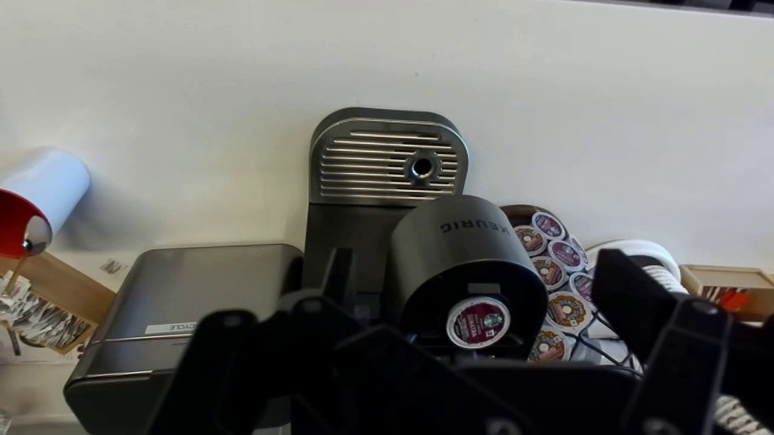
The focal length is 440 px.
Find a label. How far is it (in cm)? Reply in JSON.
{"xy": [546, 224], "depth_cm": 61.8}
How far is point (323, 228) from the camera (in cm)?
53.2
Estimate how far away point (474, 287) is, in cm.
33.1
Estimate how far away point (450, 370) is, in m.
0.086
